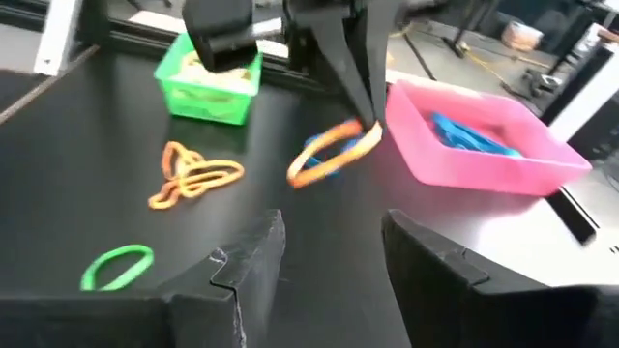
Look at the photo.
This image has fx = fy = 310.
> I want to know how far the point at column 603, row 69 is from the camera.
Roughly 137.0 centimeters from the viewpoint.
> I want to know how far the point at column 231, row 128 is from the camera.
Roughly 41.0 centimeters from the viewpoint.
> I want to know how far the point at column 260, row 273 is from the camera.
Roughly 7.5 centimeters from the viewpoint.
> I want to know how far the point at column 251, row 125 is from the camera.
Roughly 42.4 centimeters from the viewpoint.
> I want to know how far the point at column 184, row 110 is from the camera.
Roughly 39.0 centimeters from the viewpoint.
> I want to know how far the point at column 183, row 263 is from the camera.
Roughly 25.8 centimeters from the viewpoint.
